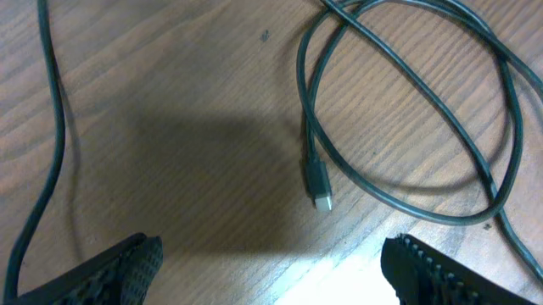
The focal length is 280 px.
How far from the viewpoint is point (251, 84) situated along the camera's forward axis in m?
0.166

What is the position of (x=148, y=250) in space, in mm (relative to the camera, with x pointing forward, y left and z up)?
(83, 38, -30)

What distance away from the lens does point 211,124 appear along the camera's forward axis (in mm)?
163

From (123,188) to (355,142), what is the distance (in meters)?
0.137

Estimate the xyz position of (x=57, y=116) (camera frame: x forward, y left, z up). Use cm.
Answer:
(16.3, 13.0, 2.2)

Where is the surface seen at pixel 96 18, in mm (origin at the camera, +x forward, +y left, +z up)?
(173, 112, 86)

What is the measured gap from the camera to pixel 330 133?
161 millimetres

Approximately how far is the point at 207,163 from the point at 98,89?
0.268ft

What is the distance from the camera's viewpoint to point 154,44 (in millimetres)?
170

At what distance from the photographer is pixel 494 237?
15.2 cm

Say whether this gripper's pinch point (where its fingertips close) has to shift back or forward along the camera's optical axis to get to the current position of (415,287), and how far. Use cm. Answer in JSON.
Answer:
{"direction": "back", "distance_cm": 2.3}

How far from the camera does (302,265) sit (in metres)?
0.151

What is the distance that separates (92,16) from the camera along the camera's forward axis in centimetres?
17.3

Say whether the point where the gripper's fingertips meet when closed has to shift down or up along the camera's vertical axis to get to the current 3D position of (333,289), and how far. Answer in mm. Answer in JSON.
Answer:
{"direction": "down", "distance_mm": 41}

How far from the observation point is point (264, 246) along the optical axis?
153mm

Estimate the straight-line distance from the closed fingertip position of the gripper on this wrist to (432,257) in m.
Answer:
0.049

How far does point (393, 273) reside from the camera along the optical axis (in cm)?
8.4

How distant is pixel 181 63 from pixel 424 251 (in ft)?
0.517

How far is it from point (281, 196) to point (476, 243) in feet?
0.366

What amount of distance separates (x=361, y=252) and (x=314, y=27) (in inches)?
5.33

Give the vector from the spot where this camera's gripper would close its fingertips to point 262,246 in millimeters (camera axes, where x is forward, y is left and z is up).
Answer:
(58, 5, -18)

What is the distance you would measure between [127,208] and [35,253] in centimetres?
5.7
